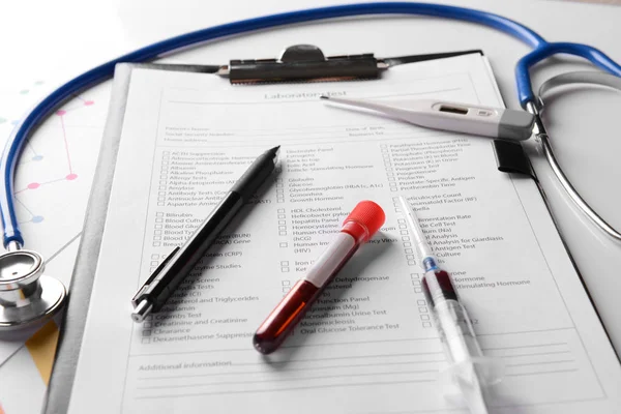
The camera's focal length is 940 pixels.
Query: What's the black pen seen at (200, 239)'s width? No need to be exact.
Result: 1 centimeter
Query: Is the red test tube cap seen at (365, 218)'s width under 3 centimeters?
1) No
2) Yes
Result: 2)
